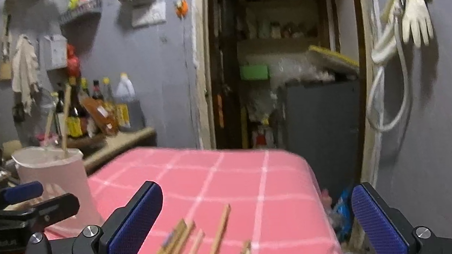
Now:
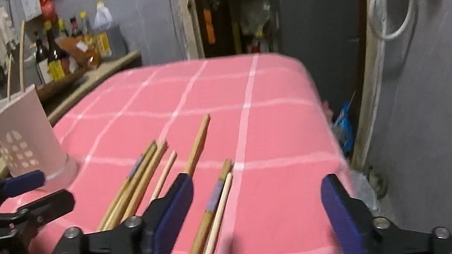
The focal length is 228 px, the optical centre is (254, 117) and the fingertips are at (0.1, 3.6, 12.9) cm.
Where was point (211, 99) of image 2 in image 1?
[230, 189]
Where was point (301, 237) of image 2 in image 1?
out of view
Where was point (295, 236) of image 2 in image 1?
out of view
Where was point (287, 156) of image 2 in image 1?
[294, 239]
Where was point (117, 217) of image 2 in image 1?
out of view
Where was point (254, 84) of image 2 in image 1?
[266, 180]
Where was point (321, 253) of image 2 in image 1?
out of view
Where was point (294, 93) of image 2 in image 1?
[300, 189]
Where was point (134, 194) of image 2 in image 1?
out of view
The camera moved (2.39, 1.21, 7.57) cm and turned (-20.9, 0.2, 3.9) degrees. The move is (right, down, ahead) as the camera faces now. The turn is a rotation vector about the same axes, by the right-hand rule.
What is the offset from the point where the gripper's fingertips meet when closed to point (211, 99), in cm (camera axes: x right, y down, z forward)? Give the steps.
Same point in image 1: (230, 189)
Lens distortion: small
With the camera's turn undone = (230, 189) rotated by (20.9, -0.2, -3.9) degrees = (232, 105)
Parallax in x = 232 - 211 = 21 px
Pixels from centre = 232 - 254 = -22 px
Depth = (focal length · move right - pixels from centre · move ahead) / parallax = (228 · 2.39 - (-22) · 7.57) / 21 = (544.92 - (-166.54)) / 21 = 711.46 / 21 = 33.9 cm
Right of the camera ≈ -6.5 cm
Down from the camera ≈ -2.8 cm
Offset = (right, down, depth) - fingertips = (-6.5, -2.8, 33.9) - (0.1, 3.6, 12.9) = (-6.6, -6.4, 21.0) cm
Is that point where the fingertips would close? no
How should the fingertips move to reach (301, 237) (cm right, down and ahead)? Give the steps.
Same point in image 1: out of view, so can't triangulate
Estimated depth ≈ 14.3 cm
Right of the camera ≈ 3.4 cm
Down from the camera ≈ 8.5 cm
Offset = (right, down, depth) - fingertips = (3.4, 8.5, 14.3) - (0.1, 3.6, 12.9) = (3.3, 4.9, 1.4) cm
Is that point where the fingertips would close? no
